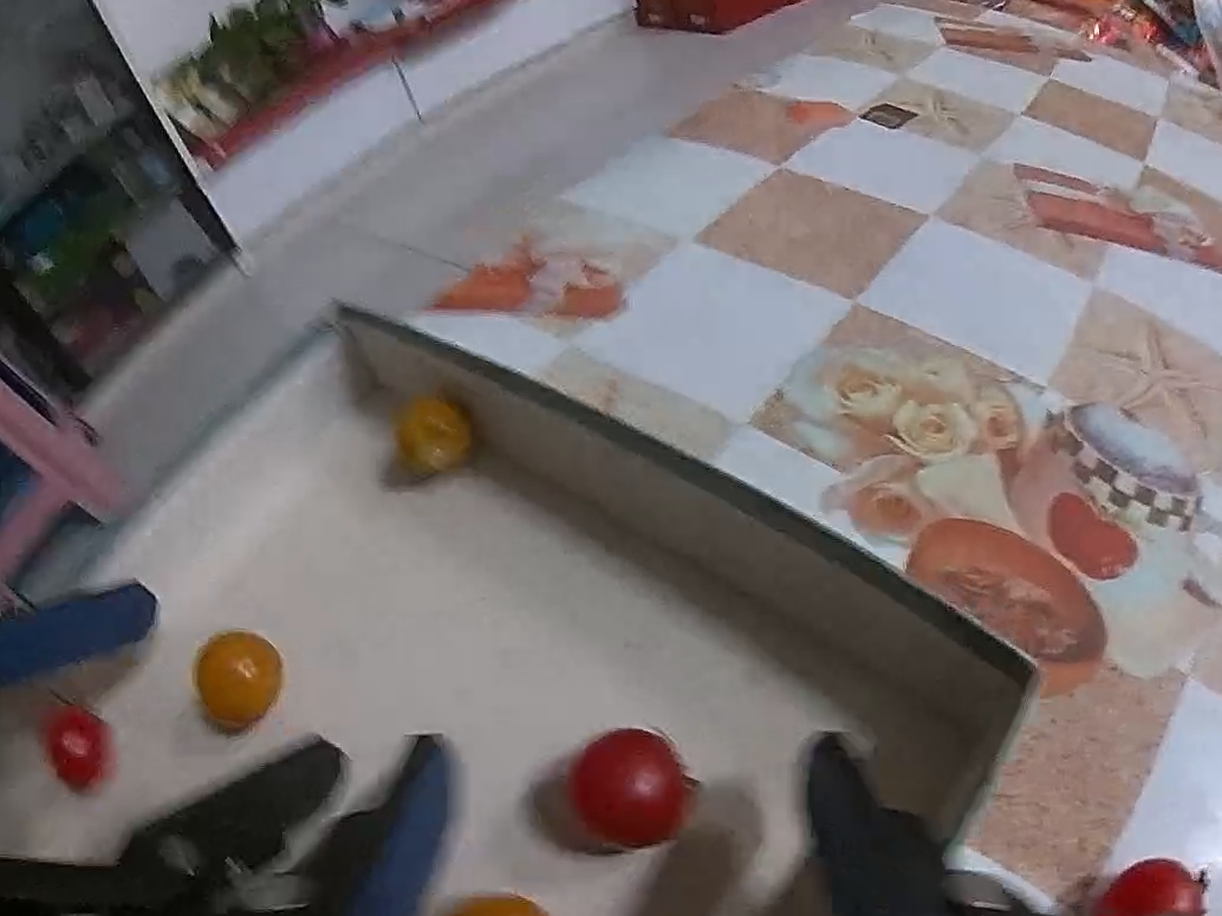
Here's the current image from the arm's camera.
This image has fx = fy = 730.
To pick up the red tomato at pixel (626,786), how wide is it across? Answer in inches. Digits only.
0.8
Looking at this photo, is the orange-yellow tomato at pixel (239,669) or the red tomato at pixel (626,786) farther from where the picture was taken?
orange-yellow tomato
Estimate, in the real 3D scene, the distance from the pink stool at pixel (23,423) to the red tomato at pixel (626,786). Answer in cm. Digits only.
129.7
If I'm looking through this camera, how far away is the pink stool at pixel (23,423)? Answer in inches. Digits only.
35.0
